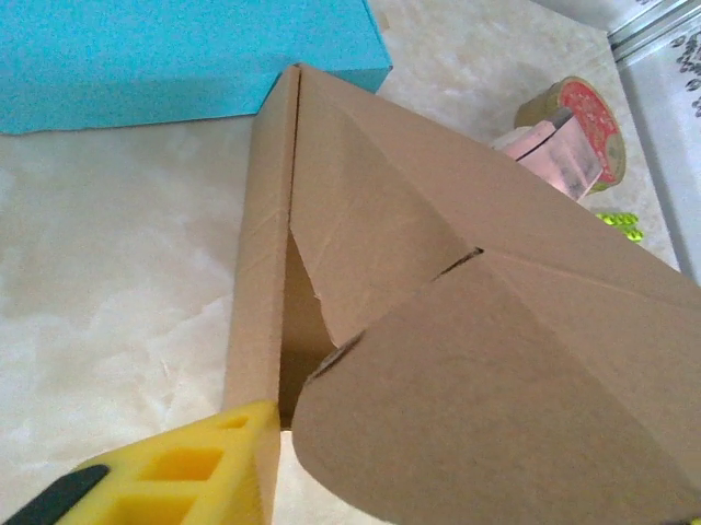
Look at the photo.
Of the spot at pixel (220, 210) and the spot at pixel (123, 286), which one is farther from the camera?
The spot at pixel (220, 210)
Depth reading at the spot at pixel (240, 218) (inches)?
~8.4 inches
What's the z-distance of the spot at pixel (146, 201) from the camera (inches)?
~7.5 inches
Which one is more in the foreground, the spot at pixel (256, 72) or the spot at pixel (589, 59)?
The spot at pixel (256, 72)
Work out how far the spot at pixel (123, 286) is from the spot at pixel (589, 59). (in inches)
~21.0 inches
